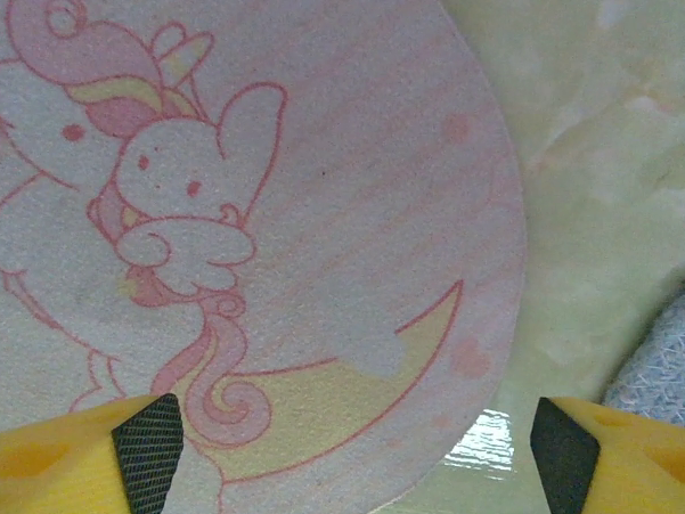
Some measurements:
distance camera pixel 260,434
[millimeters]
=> 122 millimeters
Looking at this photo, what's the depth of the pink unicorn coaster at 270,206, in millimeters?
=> 101 millimeters
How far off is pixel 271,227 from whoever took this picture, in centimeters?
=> 10.3 centimeters
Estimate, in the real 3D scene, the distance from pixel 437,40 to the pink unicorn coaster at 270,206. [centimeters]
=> 5.0 centimeters
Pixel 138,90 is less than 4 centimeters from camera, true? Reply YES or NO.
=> NO
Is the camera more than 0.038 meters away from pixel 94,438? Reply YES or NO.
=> YES
